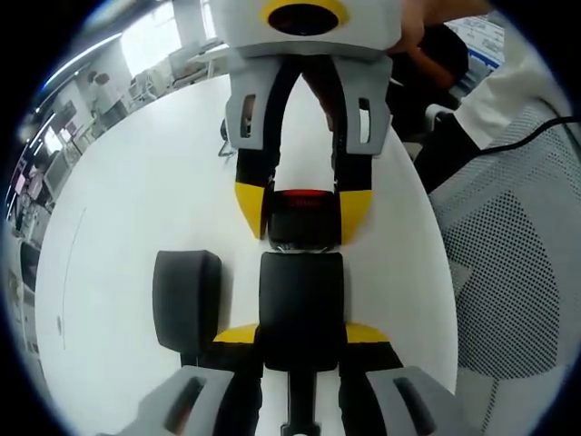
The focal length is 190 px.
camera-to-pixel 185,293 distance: 0.107m
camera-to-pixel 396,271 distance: 0.133m
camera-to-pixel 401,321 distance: 0.116m
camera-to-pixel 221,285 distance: 0.130m
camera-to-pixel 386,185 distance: 0.168m
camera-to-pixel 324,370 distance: 0.085m
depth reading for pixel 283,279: 0.103m
